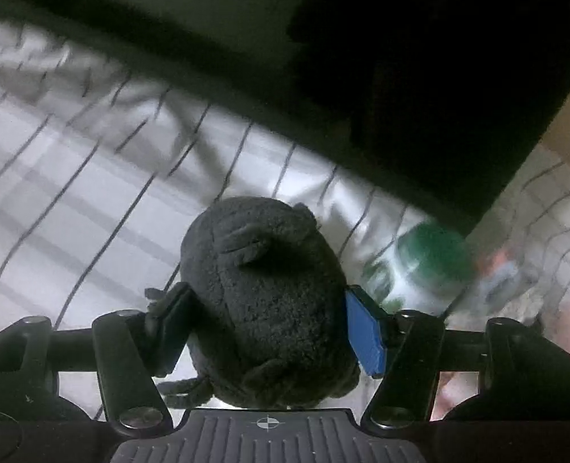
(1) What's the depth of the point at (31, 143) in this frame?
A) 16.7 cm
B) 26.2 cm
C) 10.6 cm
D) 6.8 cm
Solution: B
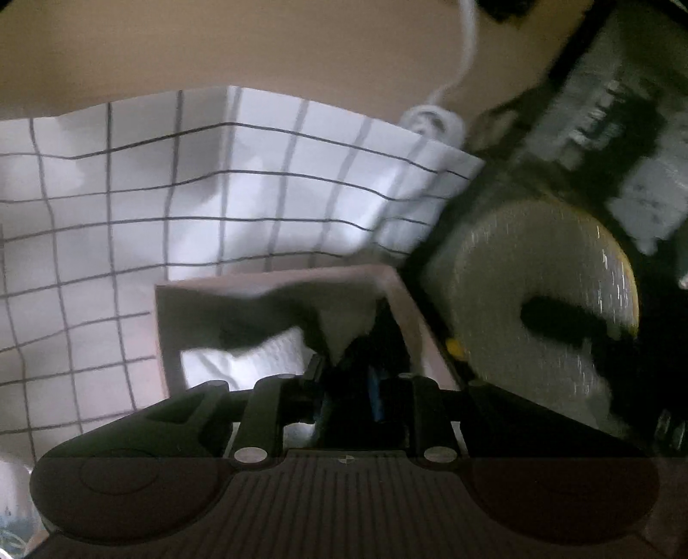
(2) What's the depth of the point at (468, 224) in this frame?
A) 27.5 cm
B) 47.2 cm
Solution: A
